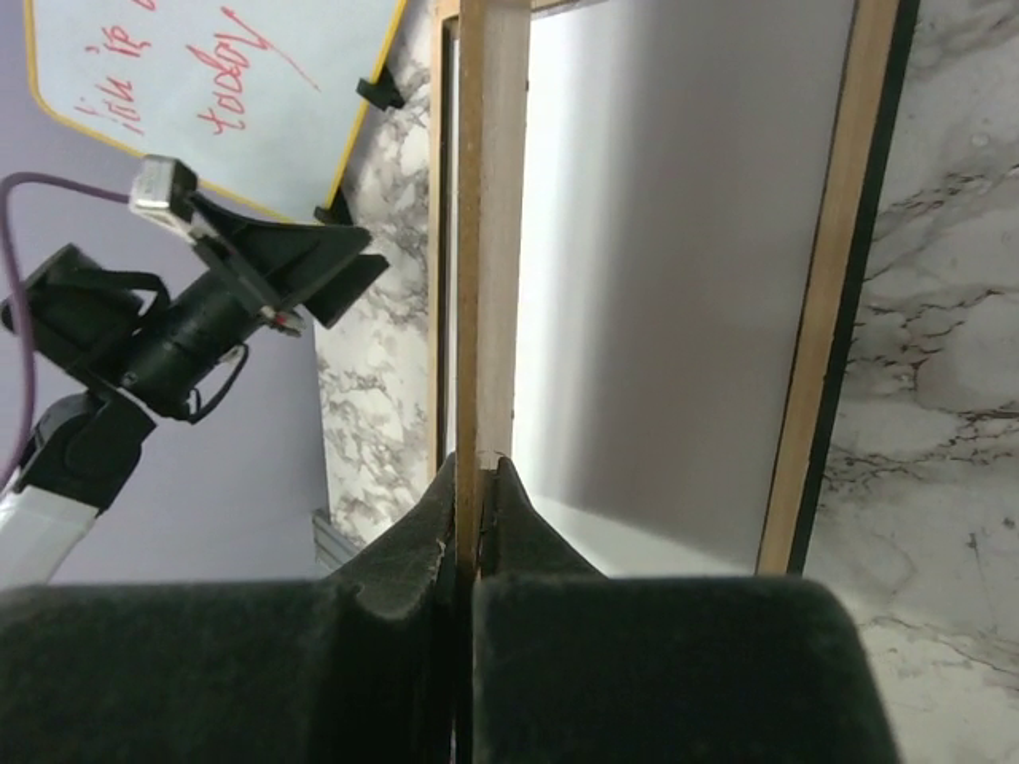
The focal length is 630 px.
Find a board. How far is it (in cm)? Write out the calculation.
Position in the image: (239, 88)
Edges: (43, 110), (365, 110)
Size in the image = 365 - 43 = 322 px
Real size ≈ 31.0 cm
Distance = focal length * real size / size in the image = 630 * 31.0 / 322 = 60.7 cm
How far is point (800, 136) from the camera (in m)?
0.28
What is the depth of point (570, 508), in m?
0.46
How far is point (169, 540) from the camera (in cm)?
78.1
